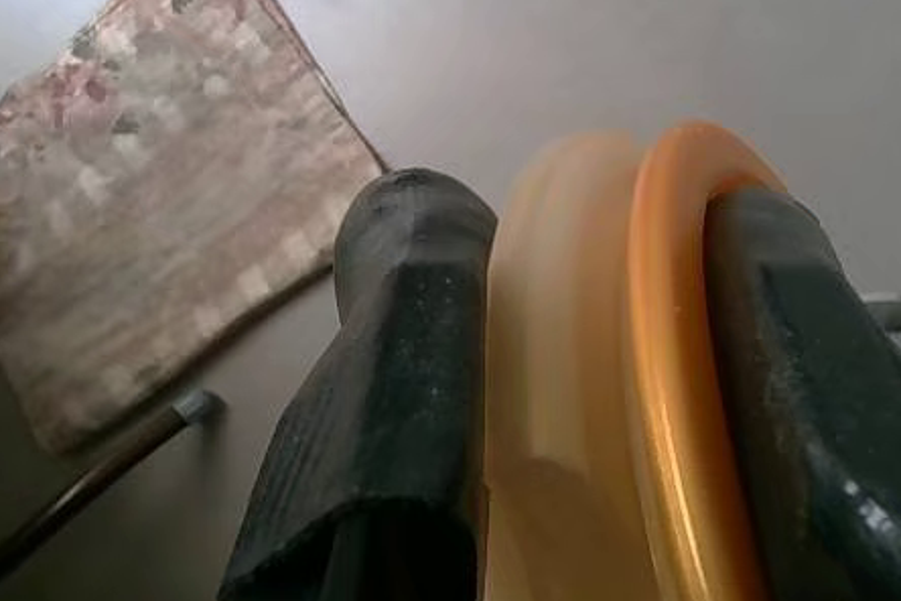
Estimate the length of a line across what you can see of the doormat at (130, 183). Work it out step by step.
Real span ≈ 30.3 cm
Opposite edges: (46, 67), (233, 325)
Span in pixels = sqrt((233 - 46)^2 + (325 - 67)^2) = 319 px
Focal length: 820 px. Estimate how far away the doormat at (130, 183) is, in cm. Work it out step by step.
Depth = focal length * real span / span in pixels = 820 * 30.3 / 319 = 77.9 cm
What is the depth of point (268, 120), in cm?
72.9
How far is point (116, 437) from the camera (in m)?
0.765
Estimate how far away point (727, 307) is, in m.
0.071
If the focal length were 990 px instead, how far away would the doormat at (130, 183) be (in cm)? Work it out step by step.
Depth = focal length * real span / span in pixels = 990 * 30.3 / 319 = 94.0 cm
